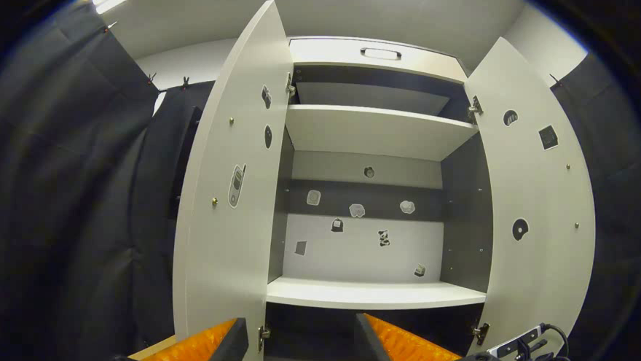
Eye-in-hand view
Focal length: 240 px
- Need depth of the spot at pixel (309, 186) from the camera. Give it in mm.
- That's 815 mm.
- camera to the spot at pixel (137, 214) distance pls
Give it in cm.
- About 78.7 cm.
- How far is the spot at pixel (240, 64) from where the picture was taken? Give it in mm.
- It's roughly 260 mm from the lens.
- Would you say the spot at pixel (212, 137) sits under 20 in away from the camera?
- Yep.
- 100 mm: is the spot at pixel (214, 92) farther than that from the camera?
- Yep.
